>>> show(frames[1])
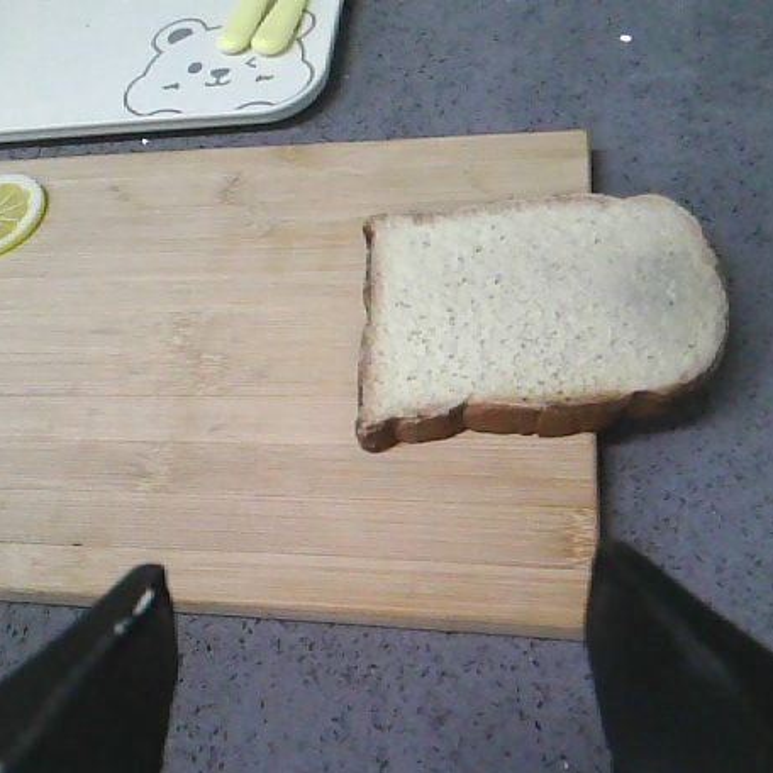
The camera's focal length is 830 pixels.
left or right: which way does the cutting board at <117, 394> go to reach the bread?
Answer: Right
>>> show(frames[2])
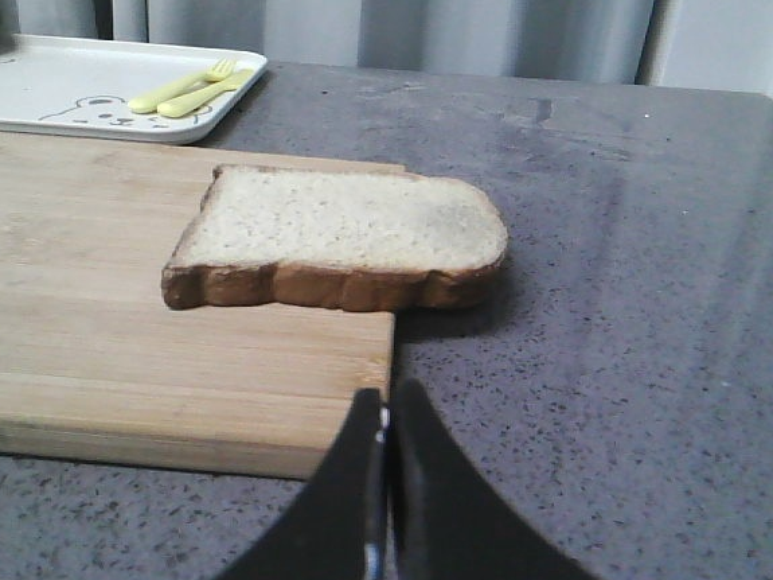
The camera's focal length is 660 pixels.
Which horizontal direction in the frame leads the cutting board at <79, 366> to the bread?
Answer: Right
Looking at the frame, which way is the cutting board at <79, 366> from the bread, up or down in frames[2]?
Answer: Down
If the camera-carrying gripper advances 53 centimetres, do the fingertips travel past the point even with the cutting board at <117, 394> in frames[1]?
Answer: Yes
